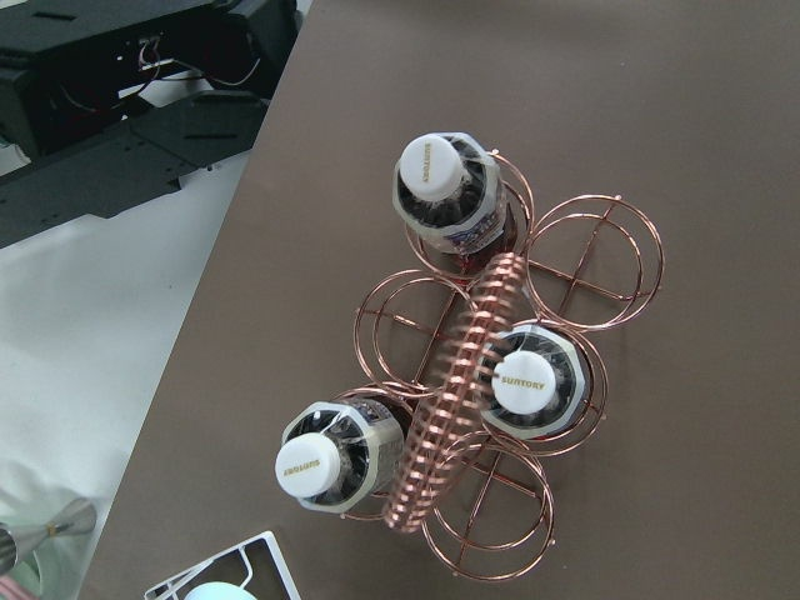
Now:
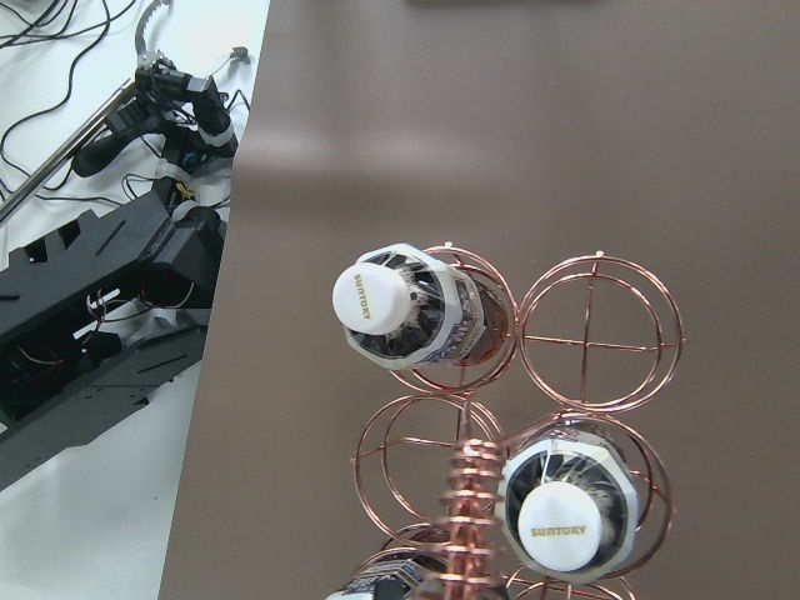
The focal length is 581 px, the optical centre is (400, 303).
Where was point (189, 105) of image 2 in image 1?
out of view
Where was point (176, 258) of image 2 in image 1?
[254, 15]
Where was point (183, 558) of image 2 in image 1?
[198, 337]
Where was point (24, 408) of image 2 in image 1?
[57, 143]
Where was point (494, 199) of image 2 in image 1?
[618, 26]
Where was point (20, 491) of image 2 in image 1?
[28, 254]
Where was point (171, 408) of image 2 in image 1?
[204, 199]
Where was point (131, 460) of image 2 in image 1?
[152, 244]
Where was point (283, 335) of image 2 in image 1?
[351, 129]
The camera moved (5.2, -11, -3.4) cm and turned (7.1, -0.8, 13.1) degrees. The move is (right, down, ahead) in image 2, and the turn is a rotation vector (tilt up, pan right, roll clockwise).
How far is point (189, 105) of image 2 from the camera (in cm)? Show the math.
Same point in image 1: out of view, so can't triangulate
Depth by eye ≈ 67.5 cm
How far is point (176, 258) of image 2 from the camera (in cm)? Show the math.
Same point in image 1: (254, 15)
Lens distortion: small
Corrected for the turn = (254, 15) rotated by (-7.1, 0.8, -13.1) degrees = (219, 137)
Parallax in y = 137 − 258 = -121 px
Pixels from centre = 137 − 303 = -166 px
Depth = (focal length × move down − pixels from centre × move ahead) / parallax = (581 × (-11) − (-166) × (-3.4)) / (-121) = (-6391 − 564.4) / (-121) = -6955.4 / (-121) = 57.5 cm
